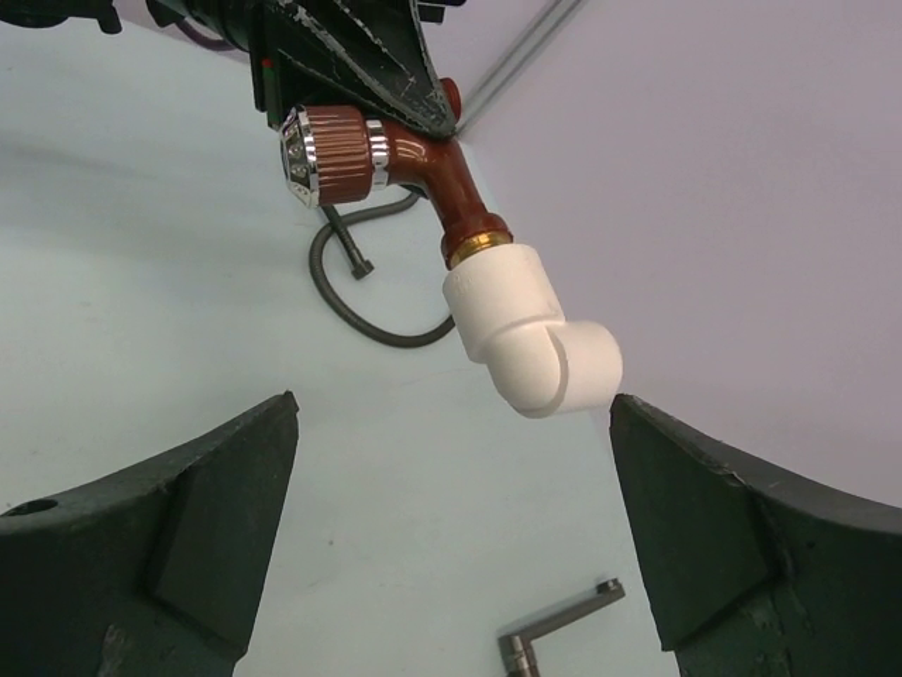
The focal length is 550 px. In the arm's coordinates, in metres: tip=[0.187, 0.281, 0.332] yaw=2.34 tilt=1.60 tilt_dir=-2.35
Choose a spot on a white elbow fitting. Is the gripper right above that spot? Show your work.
White elbow fitting: pixel (553, 366)
Spot straight below the gripper: (137, 633)
Gap right in the image ≈ 0.035 m
Gap up in the image ≈ 0.026 m
Image right, in the arm's axes = (cos(yaw), sin(yaw)) = (cos(2.34), sin(2.34)) = (-0.696, 0.718)
Image up, in the arm's axes = (-sin(yaw), cos(yaw)) = (-0.718, -0.696)
Move = gap right × image right + gap up × image up = 0.035 × (-0.696, 0.718) + 0.026 × (-0.718, -0.696) = (-0.043, 0.007) m
New position = tip + move = (0.187, 0.281) + (-0.043, 0.007) = (0.144, 0.288) m
Length of the move = √((-0.043)² + 0.007²) = 0.044 m
Lined up (within 0.02 m)? 0.044 ≥ 0.02, so no
